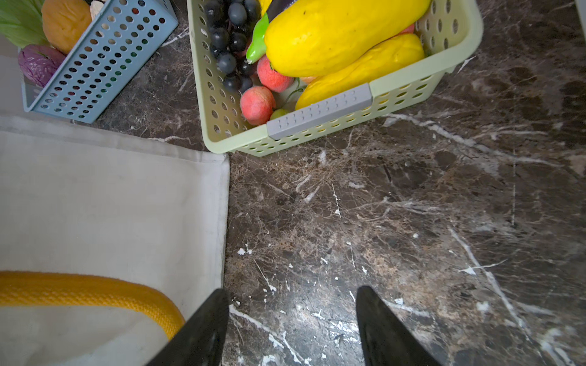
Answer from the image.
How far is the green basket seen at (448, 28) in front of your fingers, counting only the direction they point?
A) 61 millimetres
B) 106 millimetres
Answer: B
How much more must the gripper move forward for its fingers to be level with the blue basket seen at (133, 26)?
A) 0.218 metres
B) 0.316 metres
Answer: B
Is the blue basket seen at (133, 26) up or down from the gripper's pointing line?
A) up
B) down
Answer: A
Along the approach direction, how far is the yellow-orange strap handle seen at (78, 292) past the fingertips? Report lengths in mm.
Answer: 25 millimetres
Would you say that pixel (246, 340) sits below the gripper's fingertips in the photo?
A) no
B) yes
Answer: B
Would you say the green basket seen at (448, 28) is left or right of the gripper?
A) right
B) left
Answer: A
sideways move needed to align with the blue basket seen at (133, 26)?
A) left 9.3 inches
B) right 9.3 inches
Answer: A
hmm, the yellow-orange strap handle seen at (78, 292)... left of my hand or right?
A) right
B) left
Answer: B
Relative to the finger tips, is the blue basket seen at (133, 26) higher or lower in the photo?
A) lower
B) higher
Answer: B
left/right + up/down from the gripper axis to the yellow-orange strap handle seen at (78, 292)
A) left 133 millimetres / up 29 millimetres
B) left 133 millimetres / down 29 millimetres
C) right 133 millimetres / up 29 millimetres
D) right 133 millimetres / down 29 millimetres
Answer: B
